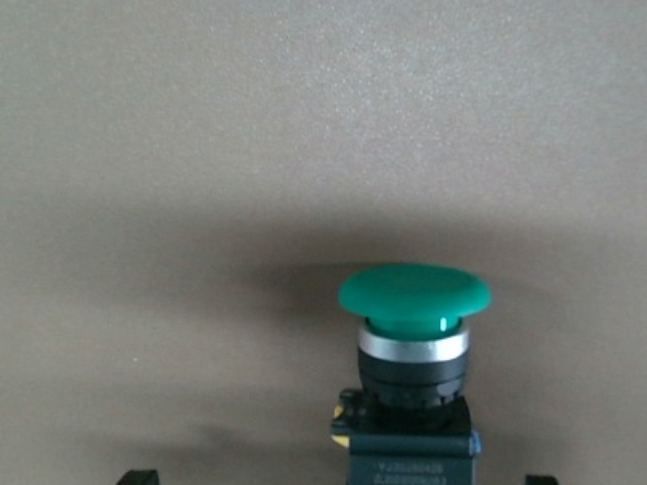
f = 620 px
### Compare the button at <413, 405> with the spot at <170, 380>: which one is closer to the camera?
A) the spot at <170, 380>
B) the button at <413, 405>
B

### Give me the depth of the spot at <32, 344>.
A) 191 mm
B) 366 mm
A

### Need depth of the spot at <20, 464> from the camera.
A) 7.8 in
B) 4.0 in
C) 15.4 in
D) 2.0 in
A

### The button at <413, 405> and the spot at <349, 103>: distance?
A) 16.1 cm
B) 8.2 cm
B

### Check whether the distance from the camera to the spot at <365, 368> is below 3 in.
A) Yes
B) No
B

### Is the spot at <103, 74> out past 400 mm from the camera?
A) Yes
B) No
B

